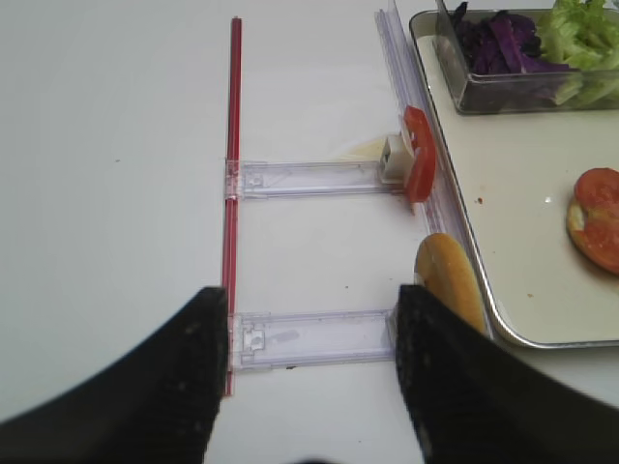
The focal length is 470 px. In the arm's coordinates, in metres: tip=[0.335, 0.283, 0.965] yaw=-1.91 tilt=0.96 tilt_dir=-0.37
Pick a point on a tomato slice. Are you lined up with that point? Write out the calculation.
Tomato slice: at (418, 167)
Where the gripper would land if it went straight down: (298, 440)
Error right in the picture ≈ 0.090 m
Error up in the picture ≈ 0.181 m
Picture right, in the arm's axes = (cos(yaw), sin(yaw)) = (cos(-1.91), sin(-1.91)) = (-0.333, -0.943)
Picture up, in the arm's axes = (-sin(yaw), cos(yaw)) = (0.943, -0.333)
Move = error right * picture right + error up * picture up = 0.090 * (-0.333, -0.943) + 0.181 * (0.943, -0.333) = (0.141, -0.145) m
Target = tip + move = (0.335, 0.283) + (0.141, -0.145) = (0.476, 0.138) m
Distance to move = sqrt(0.141^2 + (-0.145)^2) = 0.202 m
Lined up (within 0.02 m)? 0.202 >= 0.02, so no
